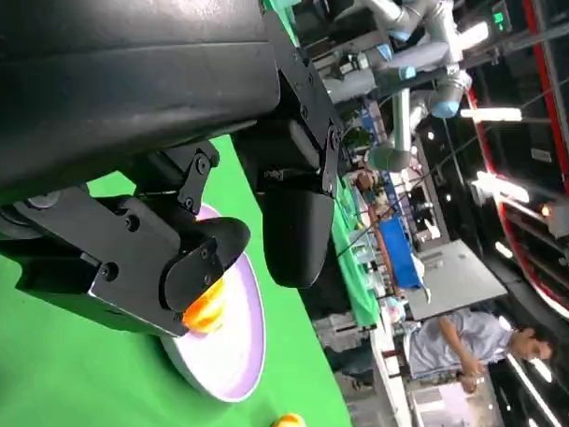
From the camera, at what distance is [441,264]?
163.7 centimetres

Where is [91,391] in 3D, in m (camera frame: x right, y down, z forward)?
(-0.115, 0.106, 0.217)

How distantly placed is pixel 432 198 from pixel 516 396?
9.969ft

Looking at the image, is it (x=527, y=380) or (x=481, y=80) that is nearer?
(x=527, y=380)

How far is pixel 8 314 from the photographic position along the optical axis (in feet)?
0.617

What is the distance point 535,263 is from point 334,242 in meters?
5.340

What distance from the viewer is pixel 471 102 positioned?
584.4 cm

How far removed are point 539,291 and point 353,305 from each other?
16.743ft

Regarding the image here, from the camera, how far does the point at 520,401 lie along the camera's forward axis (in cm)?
464.3

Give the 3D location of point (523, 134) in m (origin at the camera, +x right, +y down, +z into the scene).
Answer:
(3.365, -1.123, 5.099)

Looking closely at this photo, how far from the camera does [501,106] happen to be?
542.9 centimetres

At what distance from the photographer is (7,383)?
0.578 feet

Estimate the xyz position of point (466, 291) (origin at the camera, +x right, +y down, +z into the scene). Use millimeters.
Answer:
(734, 315, 1474)

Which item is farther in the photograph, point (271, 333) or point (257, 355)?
point (271, 333)

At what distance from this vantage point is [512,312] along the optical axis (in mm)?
4941

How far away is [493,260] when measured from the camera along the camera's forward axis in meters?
6.006

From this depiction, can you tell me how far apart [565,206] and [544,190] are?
0.689 meters

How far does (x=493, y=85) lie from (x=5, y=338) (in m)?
6.529

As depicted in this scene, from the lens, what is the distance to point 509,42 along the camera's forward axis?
91.1 centimetres

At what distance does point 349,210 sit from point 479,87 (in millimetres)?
5730

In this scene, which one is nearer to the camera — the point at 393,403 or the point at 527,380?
the point at 393,403

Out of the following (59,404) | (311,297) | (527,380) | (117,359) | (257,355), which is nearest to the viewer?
(59,404)

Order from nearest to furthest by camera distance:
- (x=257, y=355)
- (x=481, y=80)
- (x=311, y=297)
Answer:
(x=257, y=355) → (x=311, y=297) → (x=481, y=80)
